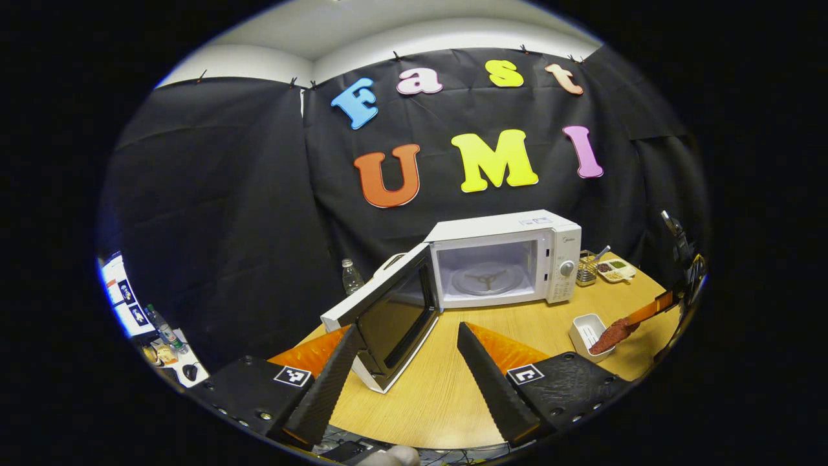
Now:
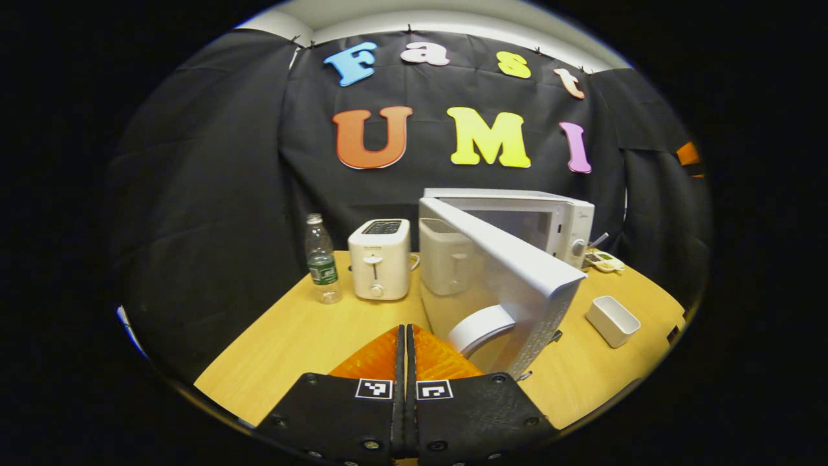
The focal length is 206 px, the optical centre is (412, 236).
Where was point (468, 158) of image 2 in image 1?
[476, 185]
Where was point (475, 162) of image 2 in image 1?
[484, 187]
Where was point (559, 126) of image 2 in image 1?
[562, 132]
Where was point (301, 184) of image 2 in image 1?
[338, 223]
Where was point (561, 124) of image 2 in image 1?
[565, 129]
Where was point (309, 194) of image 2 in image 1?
[347, 232]
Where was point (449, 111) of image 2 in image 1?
[453, 141]
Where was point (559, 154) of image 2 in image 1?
[567, 162]
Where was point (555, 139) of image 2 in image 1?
[561, 147]
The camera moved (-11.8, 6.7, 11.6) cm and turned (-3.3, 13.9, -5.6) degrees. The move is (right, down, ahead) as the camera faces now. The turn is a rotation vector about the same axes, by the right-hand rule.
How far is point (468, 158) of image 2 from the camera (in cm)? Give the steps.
Match in image 1: (476, 185)
Lens distortion: too large to triangulate
Estimated depth: about 73.2 cm
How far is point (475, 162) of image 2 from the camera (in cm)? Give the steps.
Match in image 1: (484, 187)
Lens distortion: too large to triangulate
Estimated depth: about 73.6 cm
